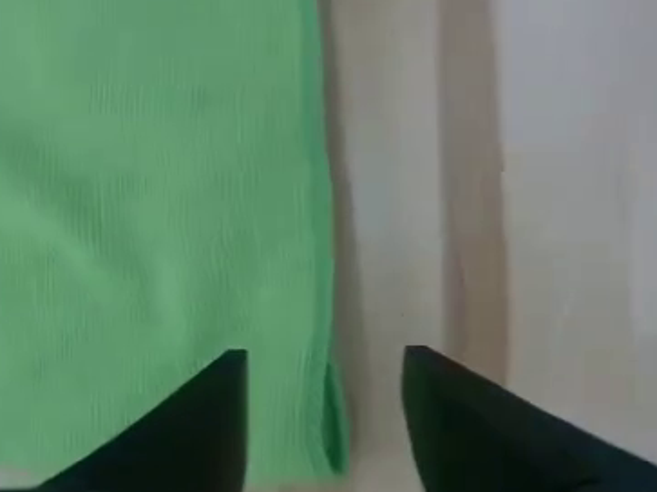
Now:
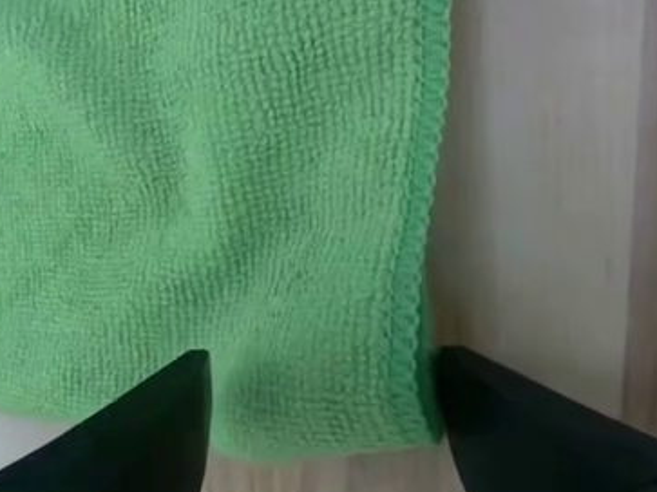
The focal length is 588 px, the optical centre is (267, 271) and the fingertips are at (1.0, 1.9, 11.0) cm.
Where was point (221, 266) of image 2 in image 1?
[189, 359]
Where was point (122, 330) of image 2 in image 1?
[111, 406]
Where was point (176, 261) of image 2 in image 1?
[155, 355]
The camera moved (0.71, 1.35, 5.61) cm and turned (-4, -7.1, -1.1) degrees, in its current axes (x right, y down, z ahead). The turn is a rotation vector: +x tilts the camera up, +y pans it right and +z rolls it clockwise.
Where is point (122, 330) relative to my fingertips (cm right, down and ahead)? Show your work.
Same point in image 1: (111, 406)
Lens distortion: small
Without the rotation = (111, 406) rotated by (4, 7.1, 1.1) degrees = (186, 358)
Shift in x = 186 - 122 = 64 px
Pixels from centre = 186 - 267 = -81 px
Depth = (focal length * move right - pixels from centre * move ahead) / shift = (588 * 0.71 - (-81) * 5.61) / 64 = (417.48 - (-454.41)) / 64 = 871.89 / 64 = 13.6 cm
Right of the camera = (x - centre x) * depth / focal length = (122 - 267) * 13.6 / 588 = -3.4 cm
Down from the camera = (y - centre y) * depth / focal length = (330 - 271) * 13.6 / 588 = 1.4 cm
From the fingertips = (right, down, depth) - fingertips = (-3.4, 1.4, 13.6) - (1.0, 1.9, 11.0) = (-4.4, -0.5, 2.6) cm
Between the fingers? no
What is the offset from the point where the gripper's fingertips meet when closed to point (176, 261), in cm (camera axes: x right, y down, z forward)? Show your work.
Same point in image 1: (155, 355)
Lens distortion: small
Without the rotation = (155, 355) rotated by (4, 7.1, 1.1) degrees = (229, 311)
Shift in x = 229 - 176 = 53 px
Pixels from centre = 229 - 267 = -38 px
Depth = (focal length * move right - pixels from centre * move ahead) / shift = (588 * 0.71 - (-38) * 5.61) / 53 = (417.48 - (-213.18)) / 53 = 630.66 / 53 = 11.9 cm
Right of the camera = (x - centre x) * depth / focal length = (176 - 267) * 11.9 / 588 = -1.8 cm
Down from the camera = (y - centre y) * depth / focal length = (261 - 271) * 11.9 / 588 = -0.2 cm
From the fingertips = (right, down, depth) - fingertips = (-1.8, -0.2, 11.9) - (1.0, 1.9, 11.0) = (-2.8, -2.1, 0.9) cm
Between the fingers? no
